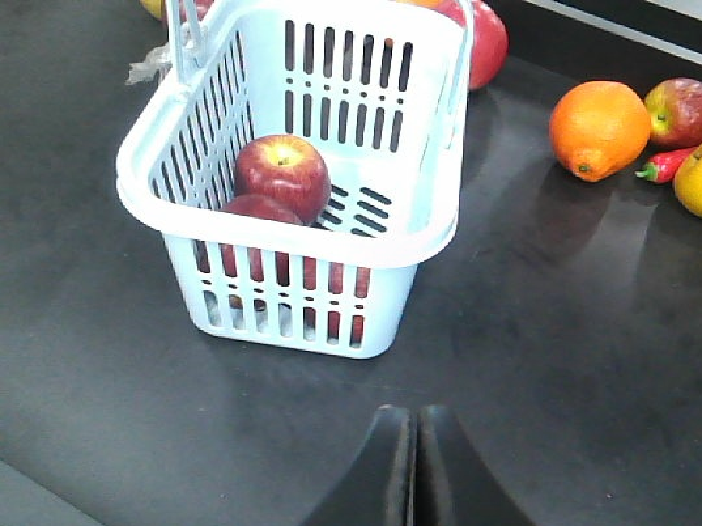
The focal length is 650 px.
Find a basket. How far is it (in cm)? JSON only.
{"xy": [392, 250], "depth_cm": 35.7}
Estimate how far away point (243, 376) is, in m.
0.47
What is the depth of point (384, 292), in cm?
41.3
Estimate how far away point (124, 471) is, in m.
0.41
